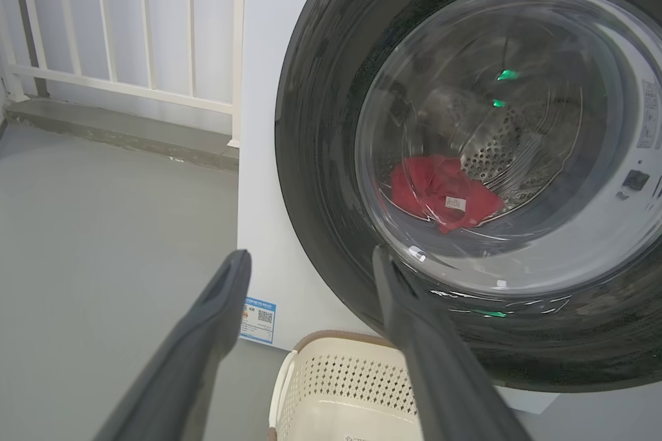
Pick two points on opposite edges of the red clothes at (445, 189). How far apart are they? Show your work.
Physical span ~ 9.4 cm
Edges: (420, 217), (463, 171)
Span in the image = sqrt((463 - 420)**2 + (217 - 171)**2) = 63 px
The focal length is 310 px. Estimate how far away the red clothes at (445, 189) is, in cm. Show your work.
Distance = focal length * physical span / span in the image = 310 * 9.4 / 63 = 46.3 cm
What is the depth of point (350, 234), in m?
0.401
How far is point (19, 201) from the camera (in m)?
0.846
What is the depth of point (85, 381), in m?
0.480
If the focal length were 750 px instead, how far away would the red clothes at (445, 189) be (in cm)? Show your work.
Distance = focal length * physical span / span in the image = 750 * 9.4 / 63 = 111.9 cm
